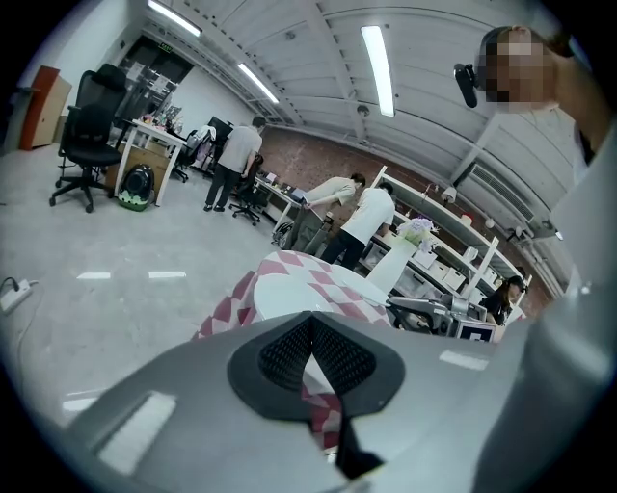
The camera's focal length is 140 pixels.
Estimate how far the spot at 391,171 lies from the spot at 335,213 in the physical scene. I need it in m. Approx. 1.388 m
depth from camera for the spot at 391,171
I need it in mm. Approx. 2413 mm
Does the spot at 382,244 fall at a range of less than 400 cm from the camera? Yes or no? Yes
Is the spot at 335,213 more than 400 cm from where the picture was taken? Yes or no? No
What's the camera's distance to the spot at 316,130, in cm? Approx. 318.6 cm
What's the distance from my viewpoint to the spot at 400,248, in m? Approx. 0.411 m
